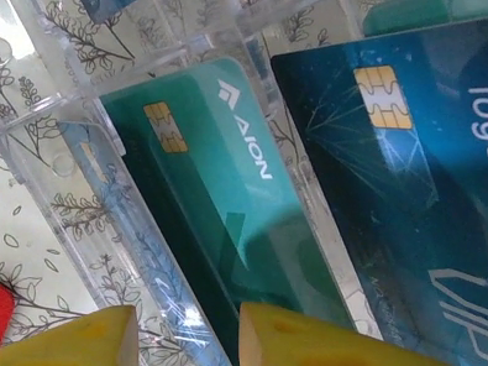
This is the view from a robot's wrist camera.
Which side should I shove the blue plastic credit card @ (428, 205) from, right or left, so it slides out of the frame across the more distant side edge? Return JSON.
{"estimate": "right"}

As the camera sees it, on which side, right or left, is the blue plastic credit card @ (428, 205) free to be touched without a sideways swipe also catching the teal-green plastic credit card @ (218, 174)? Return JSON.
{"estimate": "right"}

